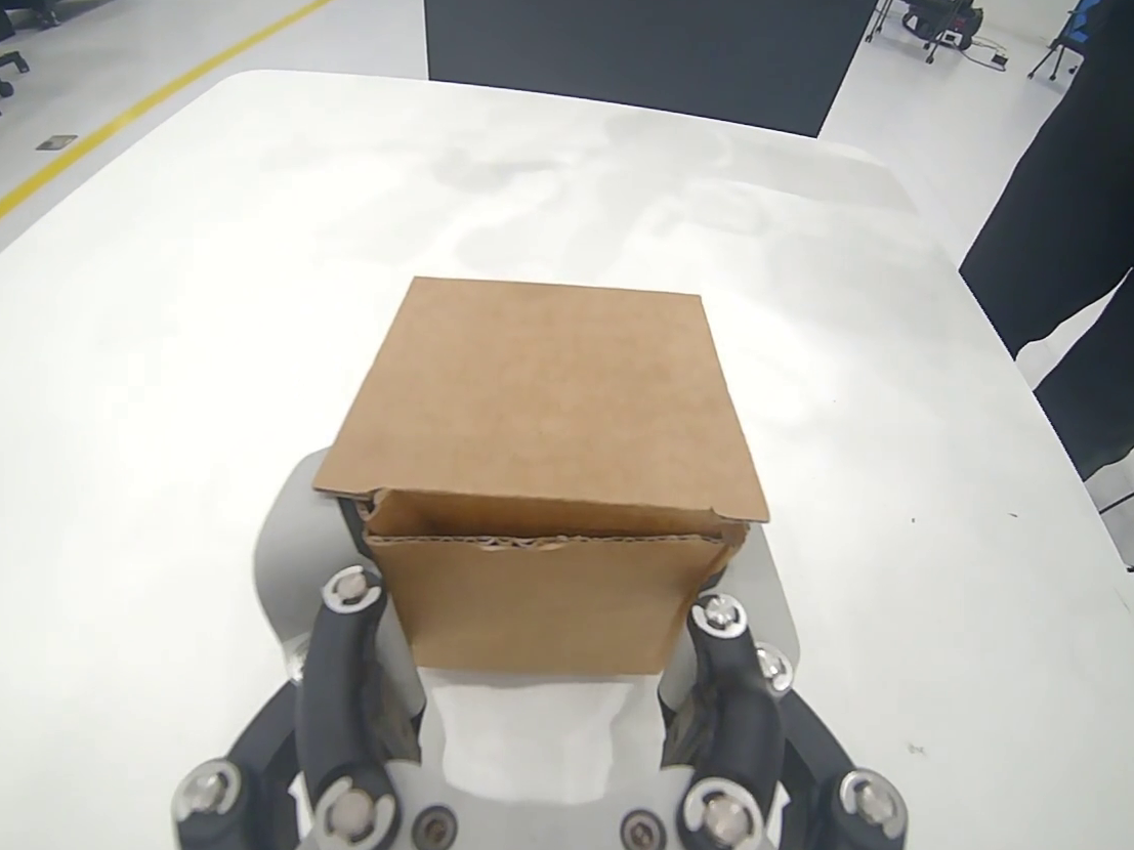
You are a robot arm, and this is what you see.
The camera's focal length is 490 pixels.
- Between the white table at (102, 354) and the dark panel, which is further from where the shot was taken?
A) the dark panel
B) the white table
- A) the dark panel
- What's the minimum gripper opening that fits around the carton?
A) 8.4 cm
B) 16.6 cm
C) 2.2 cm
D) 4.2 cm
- A) 8.4 cm
